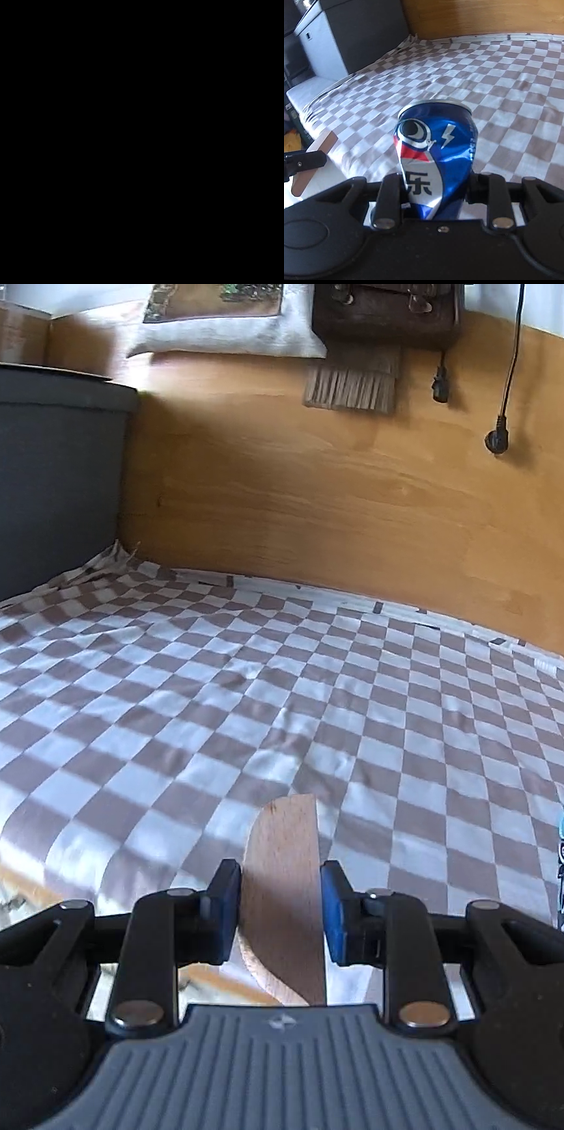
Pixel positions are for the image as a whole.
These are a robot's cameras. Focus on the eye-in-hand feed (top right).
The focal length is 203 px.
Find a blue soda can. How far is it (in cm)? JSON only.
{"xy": [438, 157], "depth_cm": 8.8}
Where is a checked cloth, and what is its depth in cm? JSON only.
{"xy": [550, 103], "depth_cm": 32.9}
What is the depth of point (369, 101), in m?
0.515
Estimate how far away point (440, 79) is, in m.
0.515
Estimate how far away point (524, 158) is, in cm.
25.0
